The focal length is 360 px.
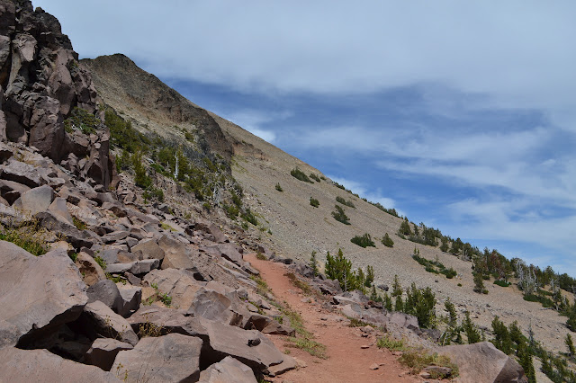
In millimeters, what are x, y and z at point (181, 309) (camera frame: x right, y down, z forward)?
(-1944, 2157, 6492)

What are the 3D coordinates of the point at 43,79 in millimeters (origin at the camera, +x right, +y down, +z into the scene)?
(-10382, -4761, 15133)

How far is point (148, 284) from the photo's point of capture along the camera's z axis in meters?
7.66

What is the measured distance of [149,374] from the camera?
4.35 meters

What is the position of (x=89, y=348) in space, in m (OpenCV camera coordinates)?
(-2.49, 1.97, 4.46)

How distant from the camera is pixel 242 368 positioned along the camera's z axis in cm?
543

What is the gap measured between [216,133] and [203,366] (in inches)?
1774

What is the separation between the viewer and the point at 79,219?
8836mm

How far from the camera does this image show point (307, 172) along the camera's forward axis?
2771 inches

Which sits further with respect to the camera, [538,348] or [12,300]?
[538,348]

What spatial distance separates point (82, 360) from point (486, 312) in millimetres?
32973

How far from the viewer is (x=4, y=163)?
9.20 metres

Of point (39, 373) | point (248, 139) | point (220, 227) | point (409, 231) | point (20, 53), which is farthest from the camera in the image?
point (248, 139)

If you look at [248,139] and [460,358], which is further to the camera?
[248,139]

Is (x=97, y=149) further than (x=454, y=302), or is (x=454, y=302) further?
(x=454, y=302)

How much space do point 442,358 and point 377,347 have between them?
6.57 ft

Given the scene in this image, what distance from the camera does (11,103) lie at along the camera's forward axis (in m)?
12.7

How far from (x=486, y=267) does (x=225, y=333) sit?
45744 millimetres

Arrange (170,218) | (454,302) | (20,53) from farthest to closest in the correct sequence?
(454,302) > (170,218) > (20,53)

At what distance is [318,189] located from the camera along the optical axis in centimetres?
5997

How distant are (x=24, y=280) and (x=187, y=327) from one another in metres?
2.23

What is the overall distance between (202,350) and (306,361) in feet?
11.1

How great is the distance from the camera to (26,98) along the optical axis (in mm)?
13359
